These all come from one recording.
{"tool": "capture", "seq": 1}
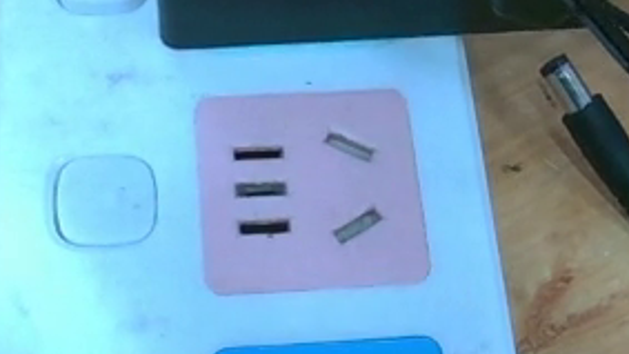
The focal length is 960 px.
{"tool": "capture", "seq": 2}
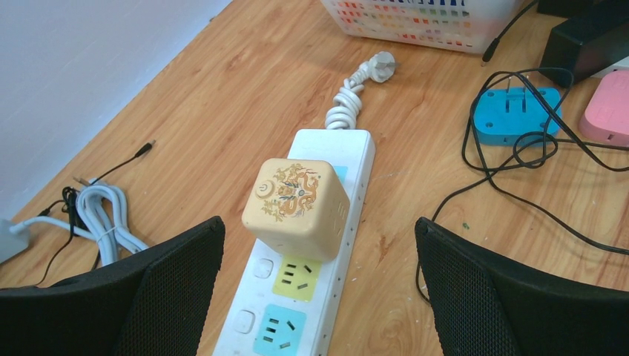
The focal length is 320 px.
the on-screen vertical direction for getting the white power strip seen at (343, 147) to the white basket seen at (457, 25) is up
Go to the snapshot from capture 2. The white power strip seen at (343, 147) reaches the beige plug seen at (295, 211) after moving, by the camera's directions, 0.037 metres left, 0.050 metres down and 0.090 metres back.
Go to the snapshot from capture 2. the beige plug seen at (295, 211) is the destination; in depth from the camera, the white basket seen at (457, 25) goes closer
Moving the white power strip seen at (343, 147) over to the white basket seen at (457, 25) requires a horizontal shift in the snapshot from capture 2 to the right.
